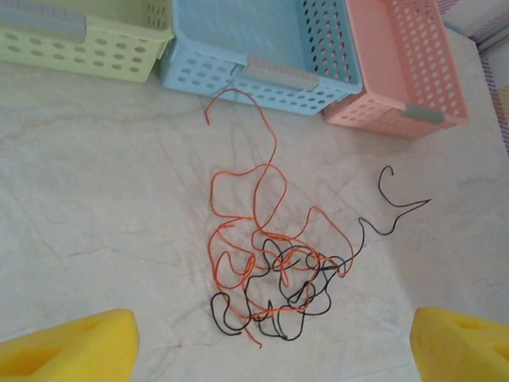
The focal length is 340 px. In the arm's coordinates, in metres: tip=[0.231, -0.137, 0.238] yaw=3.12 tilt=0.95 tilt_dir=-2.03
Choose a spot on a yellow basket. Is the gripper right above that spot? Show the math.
Yellow basket: pixel (109, 34)
Where the gripper would land: (130, 329)
Offset right in the image ≈ -0.058 m
Offset up in the image ≈ 0.206 m
Image right, in the arm's axes = (cos(yaw), sin(yaw)) = (cos(3.12), sin(3.12)) = (-1.000, 0.022)
Image up, in the arm's axes = (-sin(yaw), cos(yaw)) = (-0.022, -1.000)
Move = offset right * image right + offset up * image up = -0.058 * (-1.000, 0.022) + 0.206 * (-0.022, -1.000) = (0.053, -0.207) m
Target = tip + move = (0.231, -0.137) + (0.053, -0.207) = (0.284, -0.344) m
Distance to move = sqrt(0.053^2 + (-0.207)^2) = 0.214 m
Lined up (within 0.02 m)? 0.214 >= 0.02, so no
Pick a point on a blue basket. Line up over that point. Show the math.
Blue basket: pixel (279, 46)
Where the gripper would land: (130, 329)
Offset right in the image ≈ 0.130 m
Offset up in the image ≈ 0.342 m
Image right, in the arm's axes = (cos(yaw), sin(yaw)) = (cos(3.12), sin(3.12)) = (-1.000, 0.022)
Image up, in the arm's axes = (-sin(yaw), cos(yaw)) = (-0.022, -1.000)
Move = offset right * image right + offset up * image up = 0.130 * (-1.000, 0.022) + 0.342 * (-0.022, -1.000) = (-0.138, -0.339) m
Target = tip + move = (0.231, -0.137) + (-0.138, -0.339) = (0.093, -0.476) m
Distance to move = sqrt((-0.138)^2 + (-0.339)^2) = 0.366 m
Lined up already (within 0.02 m)? 0.366 >= 0.02, so no
